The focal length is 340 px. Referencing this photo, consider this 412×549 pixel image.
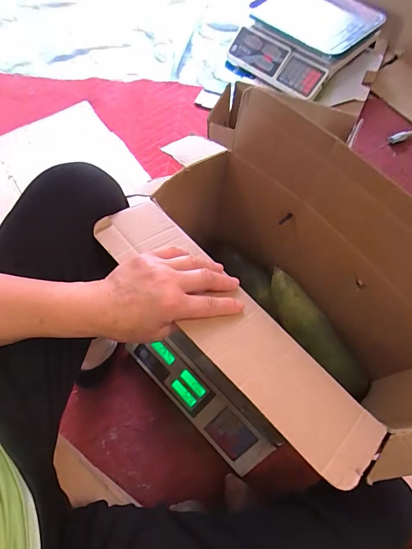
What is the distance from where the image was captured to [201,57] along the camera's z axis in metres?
1.201

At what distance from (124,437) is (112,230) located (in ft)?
1.470

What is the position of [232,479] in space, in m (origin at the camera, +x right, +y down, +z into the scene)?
(0.048, 0.377, 0.597)

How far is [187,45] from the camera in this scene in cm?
121.2

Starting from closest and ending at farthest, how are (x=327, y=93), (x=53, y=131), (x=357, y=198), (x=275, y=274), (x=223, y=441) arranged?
(x=357, y=198)
(x=275, y=274)
(x=223, y=441)
(x=53, y=131)
(x=327, y=93)

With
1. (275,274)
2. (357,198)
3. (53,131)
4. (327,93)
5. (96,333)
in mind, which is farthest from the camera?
(327,93)

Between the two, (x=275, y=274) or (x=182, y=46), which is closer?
(x=275, y=274)

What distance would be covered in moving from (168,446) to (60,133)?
35.08 inches

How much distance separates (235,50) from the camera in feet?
3.847

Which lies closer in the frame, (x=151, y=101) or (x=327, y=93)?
(x=151, y=101)

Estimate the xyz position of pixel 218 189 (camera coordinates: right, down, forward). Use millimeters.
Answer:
(16, -117, 508)

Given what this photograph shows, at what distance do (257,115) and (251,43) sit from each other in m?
0.907

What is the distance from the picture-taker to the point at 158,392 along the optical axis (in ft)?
2.189

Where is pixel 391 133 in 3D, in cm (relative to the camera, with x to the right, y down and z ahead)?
(51.0, -38.4, 104.9)

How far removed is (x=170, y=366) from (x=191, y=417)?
10.6 centimetres

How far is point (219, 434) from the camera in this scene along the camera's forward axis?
2.012 feet

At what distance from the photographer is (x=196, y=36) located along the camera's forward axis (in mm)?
1240

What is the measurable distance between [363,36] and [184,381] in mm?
1110

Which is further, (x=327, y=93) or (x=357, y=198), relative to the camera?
(x=327, y=93)

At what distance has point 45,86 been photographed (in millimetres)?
1145

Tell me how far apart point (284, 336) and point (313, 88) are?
0.986 metres

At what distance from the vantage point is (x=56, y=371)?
1.610 ft

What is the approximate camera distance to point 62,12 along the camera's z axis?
135.1cm
